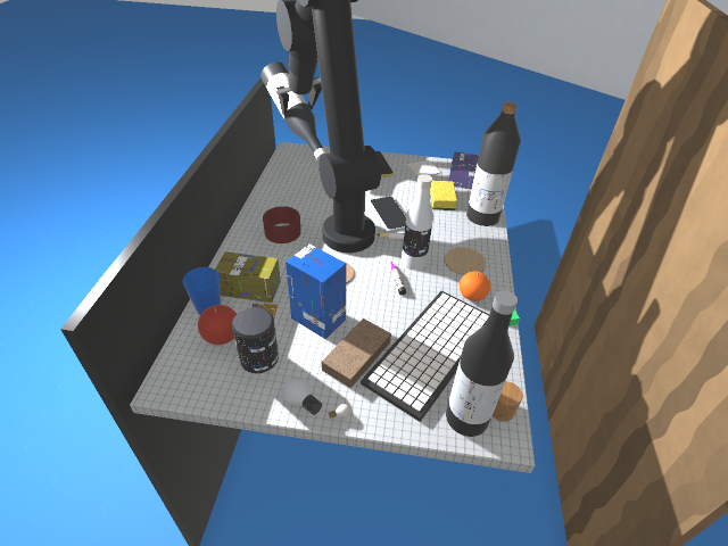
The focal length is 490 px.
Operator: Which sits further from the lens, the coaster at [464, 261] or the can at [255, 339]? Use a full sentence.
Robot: From the camera's viewpoint, the farther of the can at [255, 339] and the coaster at [464, 261] is the coaster.
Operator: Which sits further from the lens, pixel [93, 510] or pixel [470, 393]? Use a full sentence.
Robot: From the camera's viewpoint, the farther of pixel [470, 393] and pixel [93, 510] is pixel [93, 510].
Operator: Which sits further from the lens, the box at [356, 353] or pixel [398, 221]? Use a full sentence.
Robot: From the camera's viewpoint, the farther of pixel [398, 221] and the box at [356, 353] is pixel [398, 221].
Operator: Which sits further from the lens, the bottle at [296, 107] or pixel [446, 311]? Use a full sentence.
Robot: From the camera's viewpoint, the farther of pixel [446, 311] and the bottle at [296, 107] is the bottle at [296, 107].
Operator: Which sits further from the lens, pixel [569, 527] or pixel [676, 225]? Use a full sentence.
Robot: From the camera's viewpoint, the farther of pixel [676, 225] and pixel [569, 527] is pixel [569, 527].
